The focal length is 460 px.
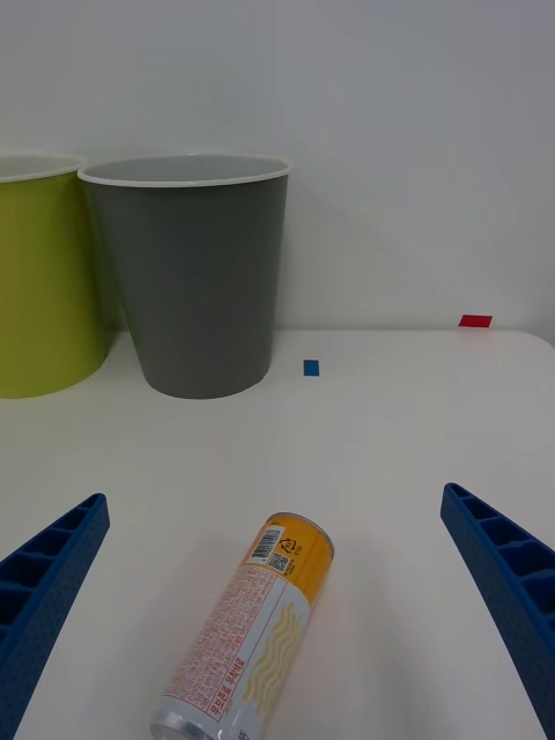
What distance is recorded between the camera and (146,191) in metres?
0.365

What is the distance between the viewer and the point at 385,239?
590mm

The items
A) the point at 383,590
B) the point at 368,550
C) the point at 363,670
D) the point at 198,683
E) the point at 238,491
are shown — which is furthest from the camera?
the point at 238,491

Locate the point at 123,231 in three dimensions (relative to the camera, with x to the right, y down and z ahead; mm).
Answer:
(-132, -125, 401)

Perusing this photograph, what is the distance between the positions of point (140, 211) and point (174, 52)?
0.236 metres

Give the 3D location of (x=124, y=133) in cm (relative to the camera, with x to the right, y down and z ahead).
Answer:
(-17.4, -28.1, 52.7)

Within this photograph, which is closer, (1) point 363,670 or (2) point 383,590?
(1) point 363,670

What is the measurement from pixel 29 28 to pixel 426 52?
0.421 metres

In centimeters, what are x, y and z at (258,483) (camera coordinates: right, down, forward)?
(-1.2, 9.6, 39.8)

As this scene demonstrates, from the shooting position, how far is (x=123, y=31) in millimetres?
475

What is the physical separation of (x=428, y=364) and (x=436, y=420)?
115 mm

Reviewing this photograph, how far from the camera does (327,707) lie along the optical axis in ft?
0.830

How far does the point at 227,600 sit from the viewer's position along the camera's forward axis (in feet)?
0.842

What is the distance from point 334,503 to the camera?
14.92 inches

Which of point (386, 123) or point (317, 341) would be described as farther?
point (317, 341)

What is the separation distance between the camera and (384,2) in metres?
0.461

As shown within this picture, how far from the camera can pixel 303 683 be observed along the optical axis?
26.3 cm

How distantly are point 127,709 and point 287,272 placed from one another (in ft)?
1.634

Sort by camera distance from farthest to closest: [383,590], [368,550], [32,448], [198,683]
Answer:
1. [32,448]
2. [368,550]
3. [383,590]
4. [198,683]

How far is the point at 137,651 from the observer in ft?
0.910

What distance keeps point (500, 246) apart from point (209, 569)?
53.4cm

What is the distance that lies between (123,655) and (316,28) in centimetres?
58.8

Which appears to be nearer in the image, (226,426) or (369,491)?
(369,491)
